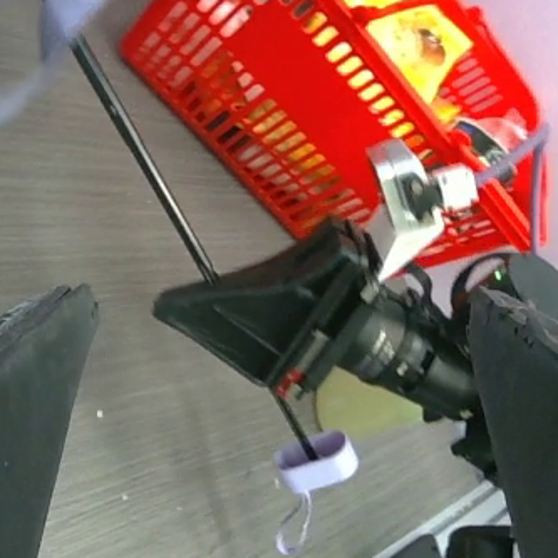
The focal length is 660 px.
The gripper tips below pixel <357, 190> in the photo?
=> Yes.
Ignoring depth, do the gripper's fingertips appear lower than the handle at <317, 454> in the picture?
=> No.
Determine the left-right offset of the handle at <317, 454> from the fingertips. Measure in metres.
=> I'd say 0.020m to the right.
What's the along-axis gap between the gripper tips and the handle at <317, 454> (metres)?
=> 0.077m forward.
